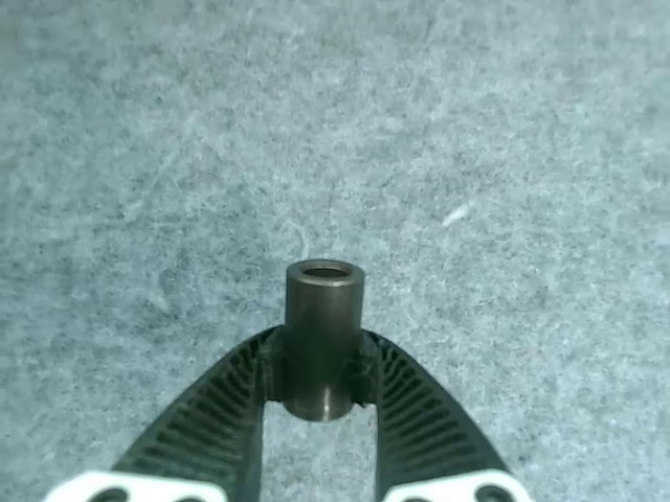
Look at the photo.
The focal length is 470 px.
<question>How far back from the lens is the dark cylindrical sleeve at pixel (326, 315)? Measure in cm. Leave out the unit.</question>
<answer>10.5</answer>
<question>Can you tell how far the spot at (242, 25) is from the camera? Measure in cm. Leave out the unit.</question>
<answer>17.1</answer>
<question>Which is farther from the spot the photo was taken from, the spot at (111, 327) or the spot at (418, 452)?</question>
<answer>spot at (111, 327)</answer>
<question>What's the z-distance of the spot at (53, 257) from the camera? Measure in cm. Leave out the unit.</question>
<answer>16.8</answer>
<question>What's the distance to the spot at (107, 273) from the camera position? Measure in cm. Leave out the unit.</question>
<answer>16.7</answer>
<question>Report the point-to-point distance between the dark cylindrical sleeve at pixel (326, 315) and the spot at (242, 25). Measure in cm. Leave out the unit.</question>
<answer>12.1</answer>
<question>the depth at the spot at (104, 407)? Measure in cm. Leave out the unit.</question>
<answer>16.5</answer>
